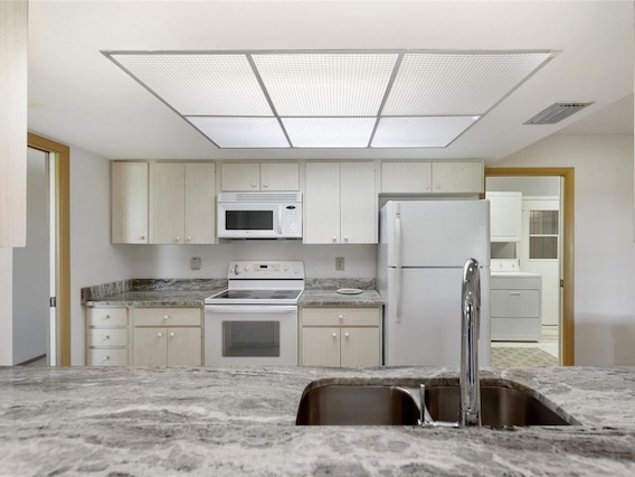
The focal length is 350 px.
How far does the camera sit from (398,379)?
1.16m

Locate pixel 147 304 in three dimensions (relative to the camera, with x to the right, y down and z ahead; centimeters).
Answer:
(-138, 53, 293)

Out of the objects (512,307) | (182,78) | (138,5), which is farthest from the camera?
(512,307)

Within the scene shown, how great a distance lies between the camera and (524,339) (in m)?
4.46

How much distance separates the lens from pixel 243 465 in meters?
0.67

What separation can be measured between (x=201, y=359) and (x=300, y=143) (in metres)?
1.90

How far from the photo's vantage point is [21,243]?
894mm

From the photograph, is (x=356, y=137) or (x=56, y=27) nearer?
(x=56, y=27)

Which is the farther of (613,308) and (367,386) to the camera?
(613,308)

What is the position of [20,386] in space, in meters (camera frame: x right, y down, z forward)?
(-0.87, 0.44, 1.07)

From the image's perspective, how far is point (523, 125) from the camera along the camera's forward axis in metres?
2.21

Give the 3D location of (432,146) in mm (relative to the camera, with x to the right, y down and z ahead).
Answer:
(880, -706, 2675)

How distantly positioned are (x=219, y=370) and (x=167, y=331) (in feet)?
6.41

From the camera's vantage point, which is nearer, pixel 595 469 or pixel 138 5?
pixel 595 469

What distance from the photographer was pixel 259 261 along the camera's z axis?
3.49m

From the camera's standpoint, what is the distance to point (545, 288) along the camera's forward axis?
493 centimetres

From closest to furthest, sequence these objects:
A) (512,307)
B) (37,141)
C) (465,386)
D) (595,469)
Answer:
1. (595,469)
2. (465,386)
3. (37,141)
4. (512,307)

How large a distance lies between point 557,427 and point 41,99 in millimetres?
2515

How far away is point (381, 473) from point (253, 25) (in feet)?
4.37

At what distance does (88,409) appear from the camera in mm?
933

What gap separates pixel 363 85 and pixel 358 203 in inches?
61.5

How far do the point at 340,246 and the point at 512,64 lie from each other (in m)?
2.26

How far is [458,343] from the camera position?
2636mm
